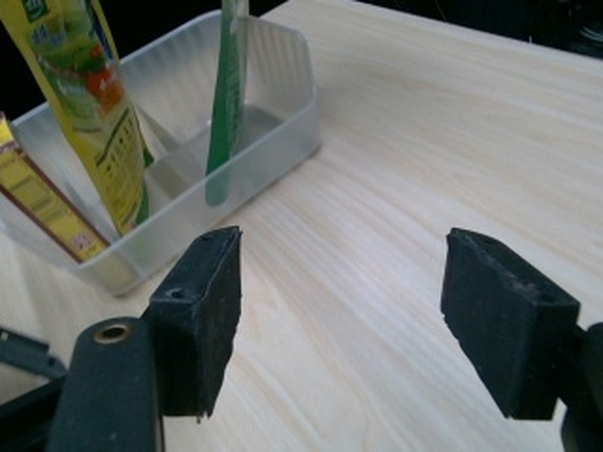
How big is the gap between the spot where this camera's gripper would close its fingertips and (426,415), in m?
0.14

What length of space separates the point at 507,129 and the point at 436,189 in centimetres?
8.4

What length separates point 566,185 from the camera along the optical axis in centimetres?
27.4

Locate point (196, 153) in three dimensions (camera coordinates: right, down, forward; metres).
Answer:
(-0.100, -0.069, 0.392)

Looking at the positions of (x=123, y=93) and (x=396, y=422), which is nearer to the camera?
(x=396, y=422)

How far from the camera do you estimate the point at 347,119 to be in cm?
37.4

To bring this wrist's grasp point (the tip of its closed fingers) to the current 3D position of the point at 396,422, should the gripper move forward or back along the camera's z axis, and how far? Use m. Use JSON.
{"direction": "forward", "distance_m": 0.094}

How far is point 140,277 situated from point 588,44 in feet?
5.72

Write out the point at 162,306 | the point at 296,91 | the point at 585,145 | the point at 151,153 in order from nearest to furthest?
the point at 162,306 → the point at 585,145 → the point at 296,91 → the point at 151,153

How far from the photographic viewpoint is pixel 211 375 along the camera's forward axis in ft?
0.25

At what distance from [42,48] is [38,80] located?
0.055 feet

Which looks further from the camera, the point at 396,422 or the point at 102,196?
the point at 102,196

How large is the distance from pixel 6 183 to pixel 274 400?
18.9 centimetres

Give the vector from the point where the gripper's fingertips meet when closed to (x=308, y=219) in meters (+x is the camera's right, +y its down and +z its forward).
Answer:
(-0.004, -0.012, 0.195)

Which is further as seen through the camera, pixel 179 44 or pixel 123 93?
pixel 179 44

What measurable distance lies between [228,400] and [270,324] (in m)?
0.05

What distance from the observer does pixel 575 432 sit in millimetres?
64

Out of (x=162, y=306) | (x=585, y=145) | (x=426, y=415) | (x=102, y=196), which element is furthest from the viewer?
(x=585, y=145)

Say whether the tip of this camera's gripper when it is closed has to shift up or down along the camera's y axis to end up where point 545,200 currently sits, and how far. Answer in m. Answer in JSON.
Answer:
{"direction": "up", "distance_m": 0.024}

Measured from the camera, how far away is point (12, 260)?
1.170 feet

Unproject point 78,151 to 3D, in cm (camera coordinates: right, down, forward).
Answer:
(-12.3, -4.1, 22.5)

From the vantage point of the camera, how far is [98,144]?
247 mm

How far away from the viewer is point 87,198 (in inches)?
14.55

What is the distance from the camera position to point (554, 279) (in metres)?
0.23

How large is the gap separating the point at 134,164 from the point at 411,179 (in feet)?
0.68

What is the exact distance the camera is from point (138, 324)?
0.221ft

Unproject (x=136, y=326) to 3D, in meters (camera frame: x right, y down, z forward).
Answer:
(-0.027, 0.017, 0.067)
